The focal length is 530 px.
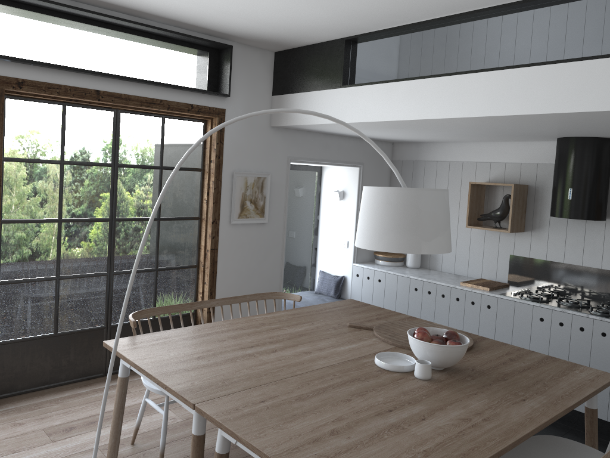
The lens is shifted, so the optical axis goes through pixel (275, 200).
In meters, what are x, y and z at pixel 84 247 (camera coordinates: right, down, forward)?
(-1.46, 0.36, 4.06)

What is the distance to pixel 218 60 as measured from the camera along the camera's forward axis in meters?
4.69

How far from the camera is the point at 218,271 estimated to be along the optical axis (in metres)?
4.73

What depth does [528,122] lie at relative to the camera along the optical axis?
356 cm

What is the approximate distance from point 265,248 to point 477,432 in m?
3.17

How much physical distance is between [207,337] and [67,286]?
1542mm

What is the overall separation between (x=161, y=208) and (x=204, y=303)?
1161mm

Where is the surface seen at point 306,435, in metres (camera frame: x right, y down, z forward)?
(0.12, 0.87, 1.96)

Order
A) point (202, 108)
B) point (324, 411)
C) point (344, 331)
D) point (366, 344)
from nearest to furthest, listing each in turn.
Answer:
point (324, 411) < point (366, 344) < point (344, 331) < point (202, 108)

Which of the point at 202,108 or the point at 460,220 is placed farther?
the point at 460,220

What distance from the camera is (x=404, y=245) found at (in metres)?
2.31

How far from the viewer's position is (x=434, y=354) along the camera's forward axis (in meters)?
2.63

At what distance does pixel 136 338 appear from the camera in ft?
9.67

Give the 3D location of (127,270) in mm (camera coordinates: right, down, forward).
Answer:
(-1205, 570, 4307)

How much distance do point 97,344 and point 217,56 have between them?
2.63 metres

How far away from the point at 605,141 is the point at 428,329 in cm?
258

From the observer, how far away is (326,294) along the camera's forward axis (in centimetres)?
604

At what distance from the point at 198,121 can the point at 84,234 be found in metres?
1.37

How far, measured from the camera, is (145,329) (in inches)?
176

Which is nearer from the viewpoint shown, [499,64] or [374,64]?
[499,64]

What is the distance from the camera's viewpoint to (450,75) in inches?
140

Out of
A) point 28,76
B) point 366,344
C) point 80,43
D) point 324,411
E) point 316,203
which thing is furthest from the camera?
point 316,203

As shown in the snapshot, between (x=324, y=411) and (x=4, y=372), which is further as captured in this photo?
(x=4, y=372)
